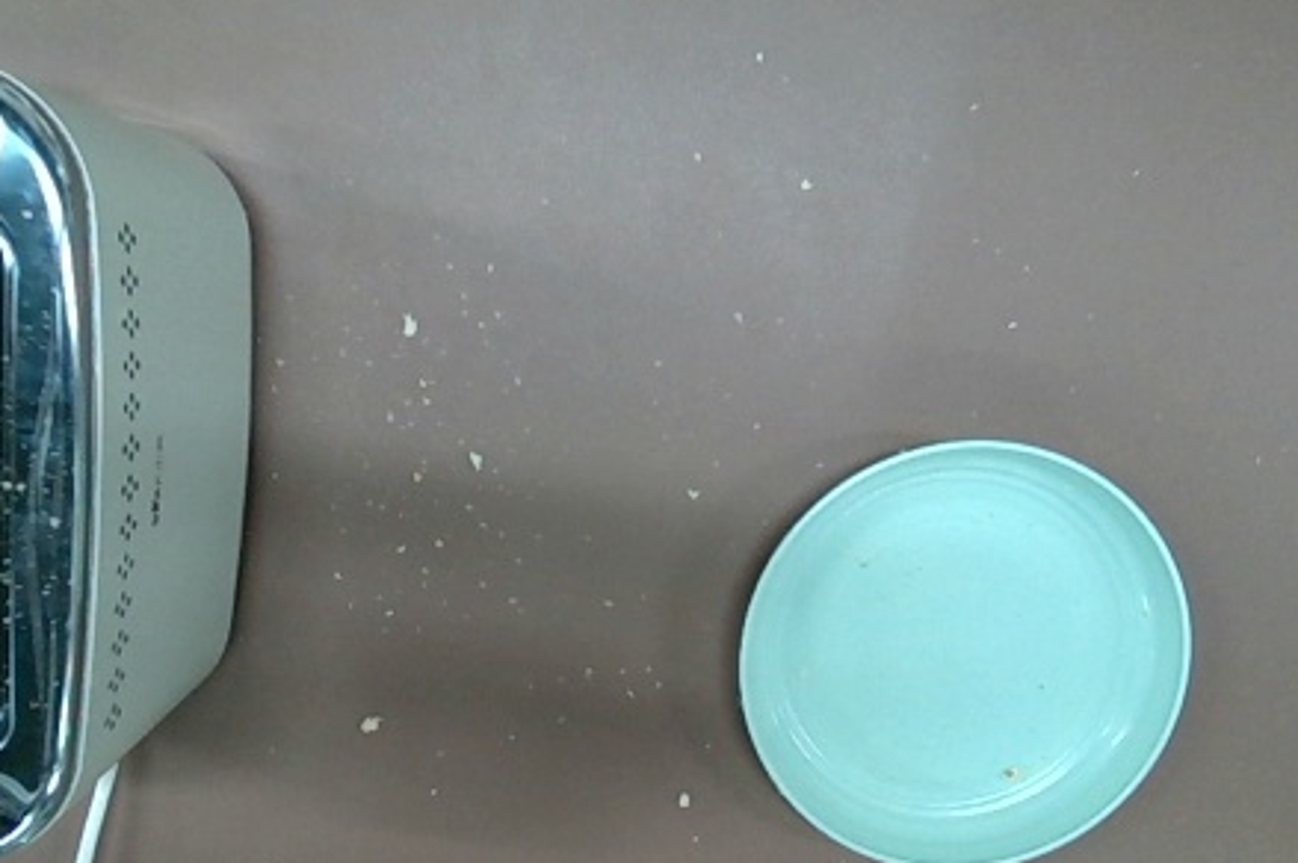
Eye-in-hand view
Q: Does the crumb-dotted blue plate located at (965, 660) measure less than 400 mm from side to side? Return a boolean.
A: true
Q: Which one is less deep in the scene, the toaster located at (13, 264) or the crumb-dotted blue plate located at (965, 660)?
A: the toaster
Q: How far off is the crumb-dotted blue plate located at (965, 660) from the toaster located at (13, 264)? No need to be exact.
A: 42 cm
